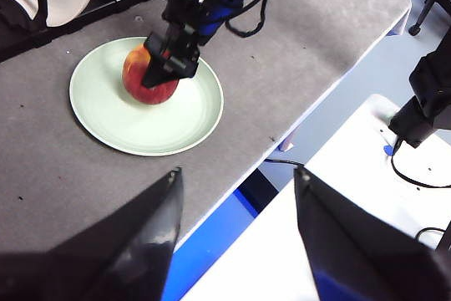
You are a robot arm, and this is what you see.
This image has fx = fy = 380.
The gripper's remaining advance to be level with the apple is 0.35 metres.
The green plate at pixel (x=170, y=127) sits 0.38 metres from the gripper's fingertips.
The horizontal offset in the image from the tool tip to the apple is 0.12 metres to the left.
